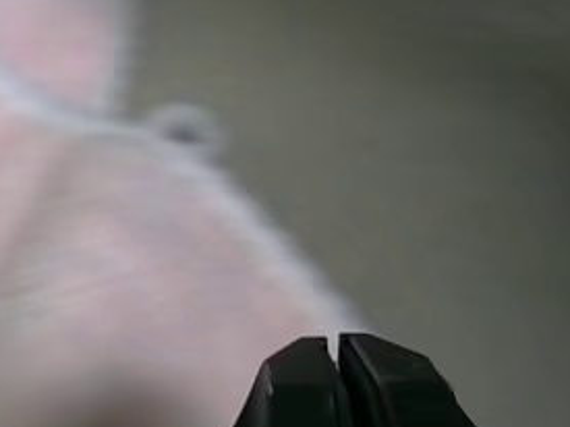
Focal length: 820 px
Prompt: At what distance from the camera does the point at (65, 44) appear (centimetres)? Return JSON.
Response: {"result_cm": 21.2}

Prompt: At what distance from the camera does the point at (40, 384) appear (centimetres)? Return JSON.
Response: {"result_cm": 12.4}

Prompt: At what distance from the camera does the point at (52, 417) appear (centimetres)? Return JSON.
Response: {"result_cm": 12.1}

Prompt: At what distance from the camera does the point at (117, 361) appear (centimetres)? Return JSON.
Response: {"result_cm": 12.8}

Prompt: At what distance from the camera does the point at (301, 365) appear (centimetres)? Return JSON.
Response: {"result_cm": 8.4}

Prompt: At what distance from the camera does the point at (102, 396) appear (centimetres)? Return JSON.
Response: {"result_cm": 12.4}

